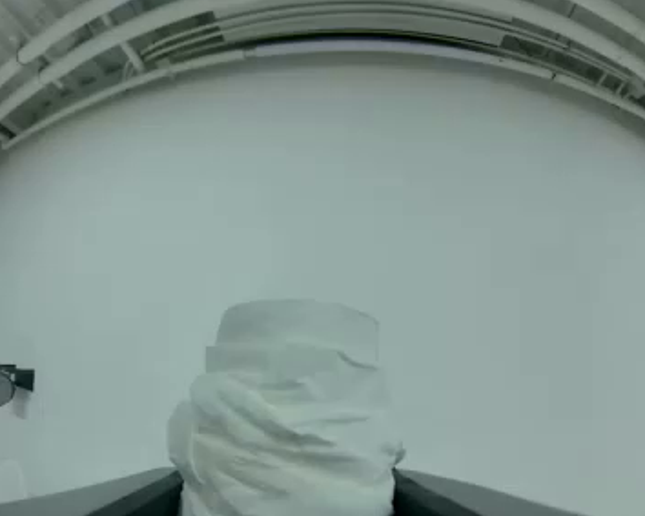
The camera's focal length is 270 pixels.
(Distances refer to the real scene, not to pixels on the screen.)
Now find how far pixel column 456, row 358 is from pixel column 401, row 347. 16.0 cm
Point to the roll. column 290, row 474
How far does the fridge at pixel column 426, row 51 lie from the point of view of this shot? There isn't a fridge in this view.
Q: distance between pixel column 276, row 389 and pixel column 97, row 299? 106.8 cm
